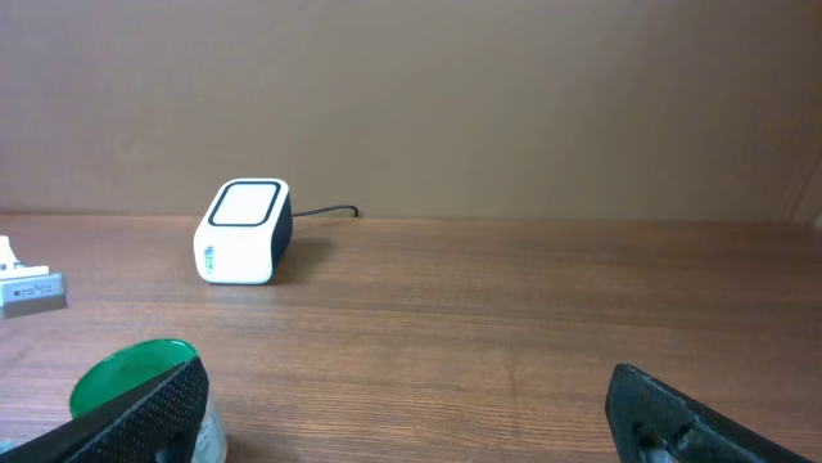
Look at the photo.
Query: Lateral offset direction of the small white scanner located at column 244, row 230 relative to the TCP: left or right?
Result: left
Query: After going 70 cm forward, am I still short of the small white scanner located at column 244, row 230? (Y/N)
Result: N
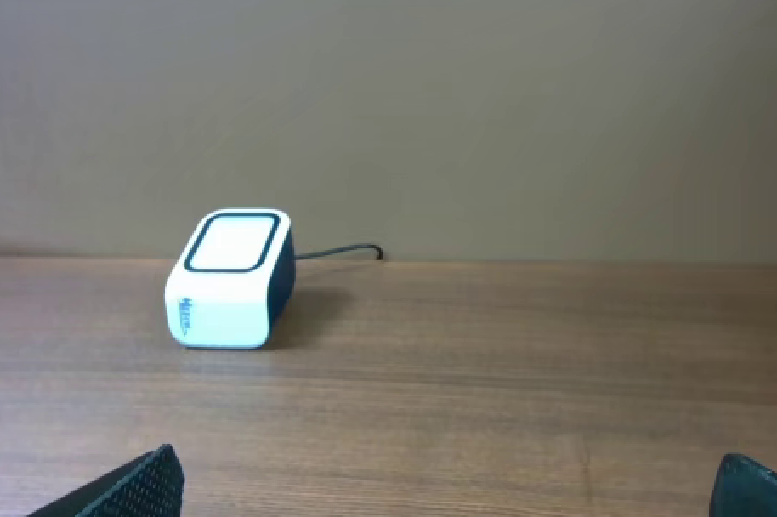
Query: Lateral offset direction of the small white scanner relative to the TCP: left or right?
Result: left
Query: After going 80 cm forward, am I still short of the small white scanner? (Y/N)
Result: N
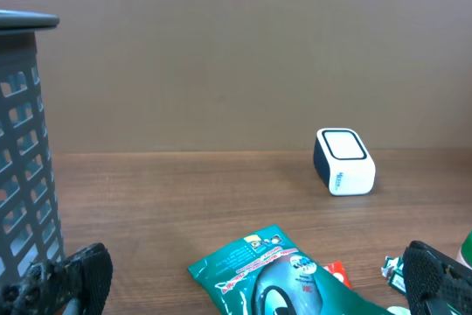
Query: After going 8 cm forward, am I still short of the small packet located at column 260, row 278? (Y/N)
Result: Y
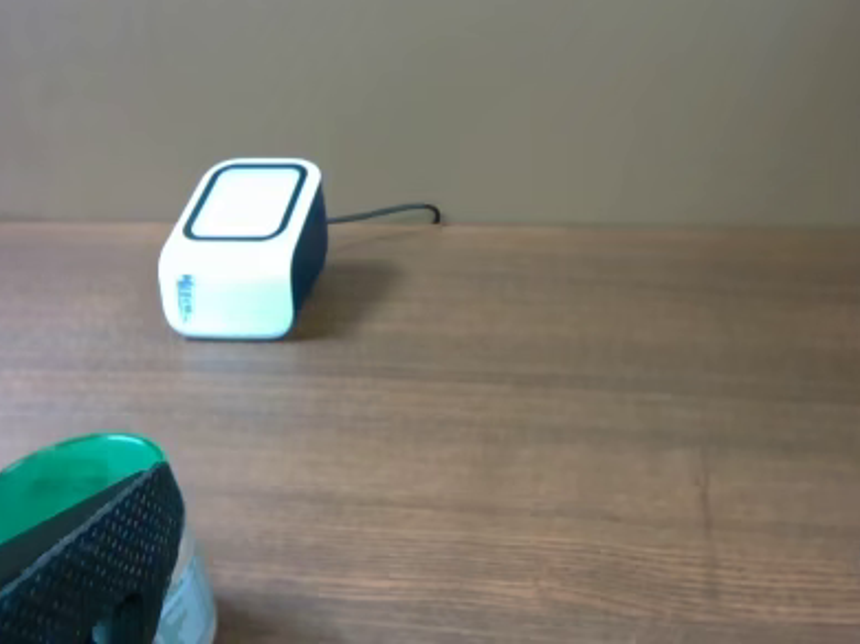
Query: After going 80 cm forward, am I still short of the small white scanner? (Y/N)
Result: N
